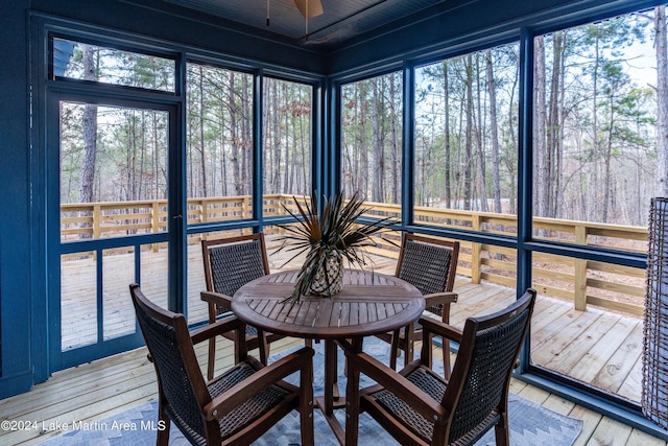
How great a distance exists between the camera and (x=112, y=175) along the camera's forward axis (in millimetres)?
3143

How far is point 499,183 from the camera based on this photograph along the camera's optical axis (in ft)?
10.2

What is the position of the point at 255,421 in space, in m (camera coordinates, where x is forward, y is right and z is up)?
(1.60, -0.32, -0.81)

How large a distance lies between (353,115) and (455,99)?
50.5 inches

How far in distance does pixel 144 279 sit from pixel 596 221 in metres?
3.48

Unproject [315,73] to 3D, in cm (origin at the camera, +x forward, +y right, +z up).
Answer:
(434, -20, 166)

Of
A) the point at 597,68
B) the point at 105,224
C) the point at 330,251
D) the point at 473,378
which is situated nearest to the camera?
the point at 473,378

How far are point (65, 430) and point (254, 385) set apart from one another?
1.54m

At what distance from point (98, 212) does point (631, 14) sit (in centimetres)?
393

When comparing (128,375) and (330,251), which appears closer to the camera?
(330,251)

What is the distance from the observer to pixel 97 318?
10.2 feet

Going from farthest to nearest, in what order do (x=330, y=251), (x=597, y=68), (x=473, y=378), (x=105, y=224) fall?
1. (x=105, y=224)
2. (x=597, y=68)
3. (x=330, y=251)
4. (x=473, y=378)

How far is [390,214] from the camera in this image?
13.1 ft

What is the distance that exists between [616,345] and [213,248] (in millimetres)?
2958

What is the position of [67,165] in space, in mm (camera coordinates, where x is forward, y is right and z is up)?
(2938, -2003, 431)

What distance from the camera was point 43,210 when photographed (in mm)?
2773

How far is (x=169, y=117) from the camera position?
3387 millimetres

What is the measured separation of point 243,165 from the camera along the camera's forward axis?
389 cm

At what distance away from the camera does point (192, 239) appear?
3.62 meters

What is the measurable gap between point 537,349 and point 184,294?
2961mm

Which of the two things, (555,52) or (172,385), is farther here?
(555,52)

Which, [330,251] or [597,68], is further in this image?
[597,68]

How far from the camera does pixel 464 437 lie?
58.3 inches
